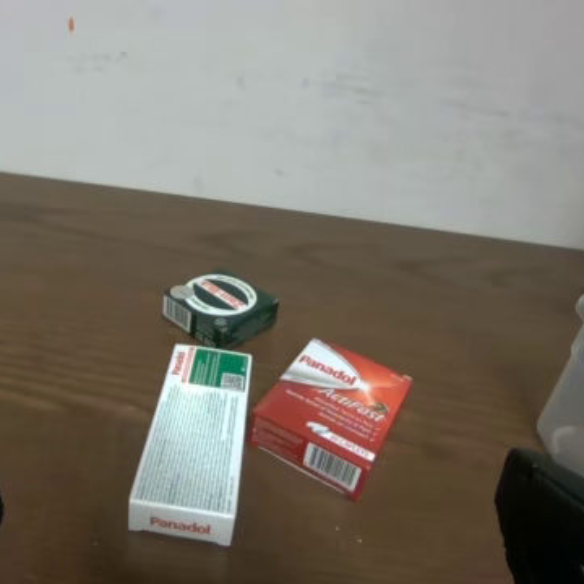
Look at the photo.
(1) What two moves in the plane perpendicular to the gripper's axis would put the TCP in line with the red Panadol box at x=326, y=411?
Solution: 5.2 cm right / 12.0 cm down
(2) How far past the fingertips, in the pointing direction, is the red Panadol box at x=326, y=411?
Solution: 17.0 cm
